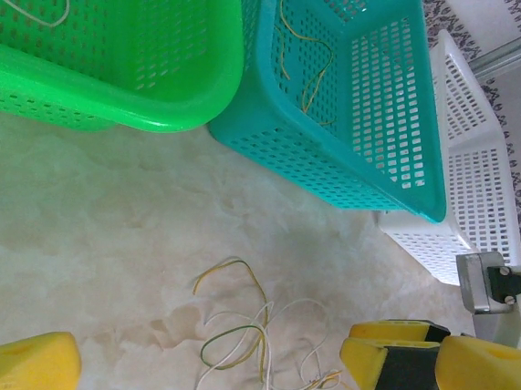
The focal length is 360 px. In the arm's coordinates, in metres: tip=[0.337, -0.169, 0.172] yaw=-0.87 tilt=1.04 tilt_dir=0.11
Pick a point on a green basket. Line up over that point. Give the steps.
Green basket: at (154, 66)
Going straight down, the gripper lands at: (64, 350)
Offset right in the picture ≈ 0.011 m
Offset up in the picture ≈ 0.180 m
Picture right, in the arm's axes = (cos(yaw), sin(yaw)) = (cos(-0.87), sin(-0.87)) = (0.645, -0.764)
Picture up, in the arm's axes = (-sin(yaw), cos(yaw)) = (0.764, 0.645)
Move = offset right × picture right + offset up × picture up = 0.011 × (0.645, -0.764) + 0.180 × (0.764, 0.645) = (0.145, 0.108) m
Target = tip + move = (0.337, -0.169) + (0.145, 0.108) = (0.482, -0.061) m
Distance to move = √(0.145² + 0.108²) = 0.181 m
Lined up before the move (within 0.02 m)? 0.181 ≥ 0.02, so no
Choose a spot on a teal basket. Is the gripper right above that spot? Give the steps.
Teal basket: at (383, 155)
Going straight down, the gripper lands at: (64, 350)
Offset right in the picture ≈ 0.285 m
Offset up in the picture ≈ 0.214 m
Picture right, in the arm's axes = (cos(yaw), sin(yaw)) = (cos(-0.87), sin(-0.87)) = (0.645, -0.764)
Picture up, in the arm's axes = (-sin(yaw), cos(yaw)) = (0.764, 0.645)
Move = offset right × picture right + offset up × picture up = 0.285 × (0.645, -0.764) + 0.214 × (0.764, 0.645) = (0.347, -0.080) m
Target = tip + move = (0.337, -0.169) + (0.347, -0.080) = (0.684, -0.249) m
Distance to move = √(0.347² + (-0.080)²) = 0.356 m
Lined up (within 0.02 m)? 0.356 ≥ 0.02, so no
